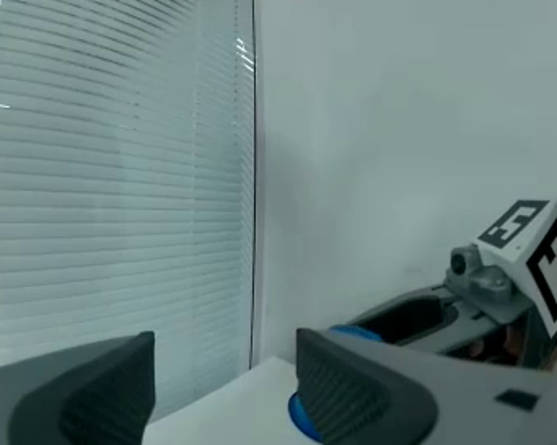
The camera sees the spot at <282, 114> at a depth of 56.9cm.
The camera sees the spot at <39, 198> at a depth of 23.6cm.
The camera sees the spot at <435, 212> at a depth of 43.5cm.
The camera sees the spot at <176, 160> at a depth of 42.5cm.
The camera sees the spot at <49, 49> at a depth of 21.2cm.
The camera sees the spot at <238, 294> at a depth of 58.5cm.
